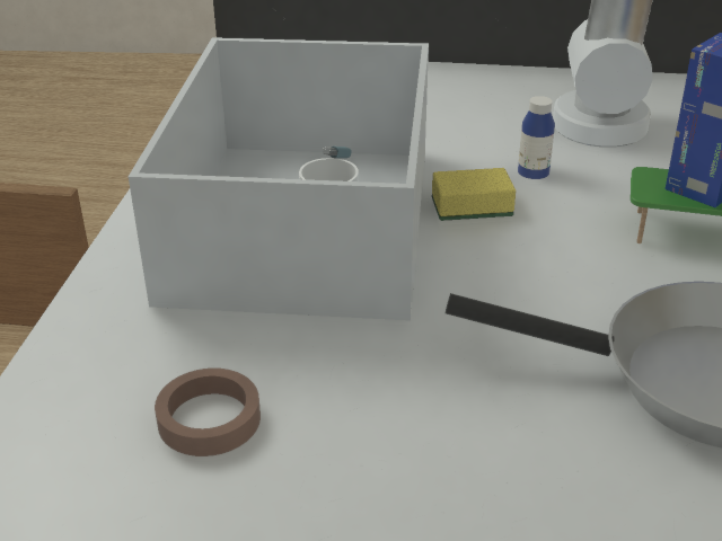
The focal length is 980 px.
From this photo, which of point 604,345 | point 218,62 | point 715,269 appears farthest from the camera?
point 218,62

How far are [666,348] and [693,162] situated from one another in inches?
9.99

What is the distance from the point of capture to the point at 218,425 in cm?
95.5

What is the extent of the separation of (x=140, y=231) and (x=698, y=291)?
0.615 meters

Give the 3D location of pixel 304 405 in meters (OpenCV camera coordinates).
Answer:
(-0.057, 0.135, 0.978)

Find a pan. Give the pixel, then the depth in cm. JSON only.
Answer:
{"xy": [705, 360], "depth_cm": 102.6}

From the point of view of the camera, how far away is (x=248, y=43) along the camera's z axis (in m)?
1.341

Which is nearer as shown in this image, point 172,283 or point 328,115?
point 172,283

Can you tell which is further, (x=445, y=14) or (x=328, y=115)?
(x=445, y=14)

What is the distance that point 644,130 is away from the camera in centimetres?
144.9

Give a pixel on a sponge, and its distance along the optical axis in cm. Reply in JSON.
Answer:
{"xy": [473, 194], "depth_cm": 125.2}

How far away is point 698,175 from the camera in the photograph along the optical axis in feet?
3.821

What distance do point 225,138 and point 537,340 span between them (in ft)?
1.952

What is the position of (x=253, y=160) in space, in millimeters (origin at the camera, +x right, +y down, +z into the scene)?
(-156, -159, 1406)

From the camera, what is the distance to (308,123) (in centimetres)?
140.1

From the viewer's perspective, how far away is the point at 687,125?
1.147 meters

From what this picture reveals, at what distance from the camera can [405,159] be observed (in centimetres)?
140.5

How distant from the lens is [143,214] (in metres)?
1.047

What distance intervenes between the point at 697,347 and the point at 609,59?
0.502 metres
